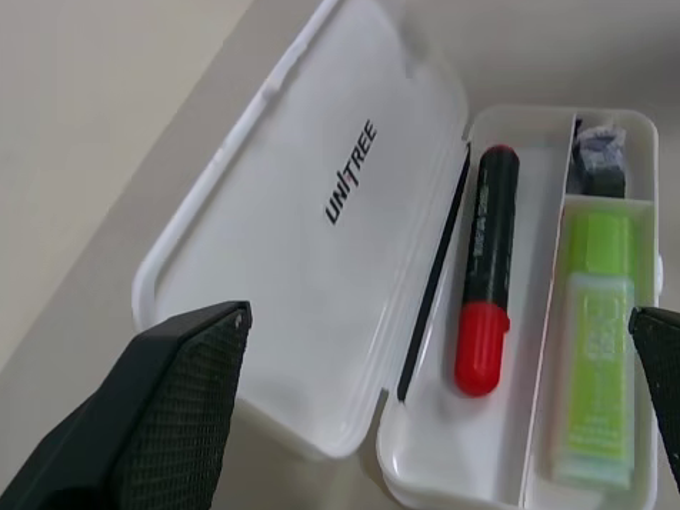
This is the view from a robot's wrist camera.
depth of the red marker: 21 centimetres
